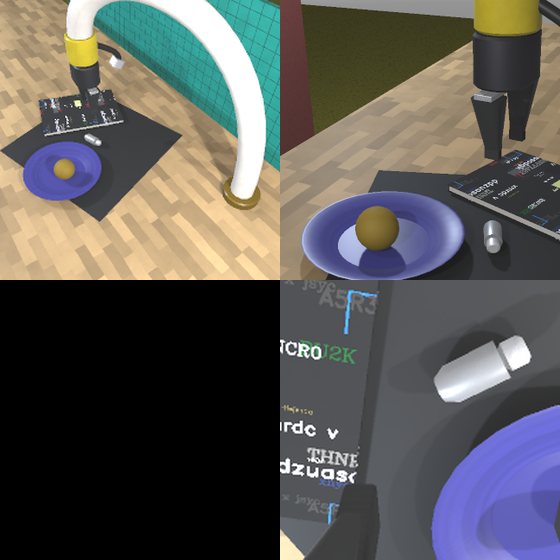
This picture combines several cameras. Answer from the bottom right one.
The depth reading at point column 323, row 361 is 21.3 centimetres.
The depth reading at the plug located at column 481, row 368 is 20.2 centimetres.
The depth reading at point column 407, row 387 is 23.1 centimetres.
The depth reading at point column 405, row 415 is 24.0 centimetres.
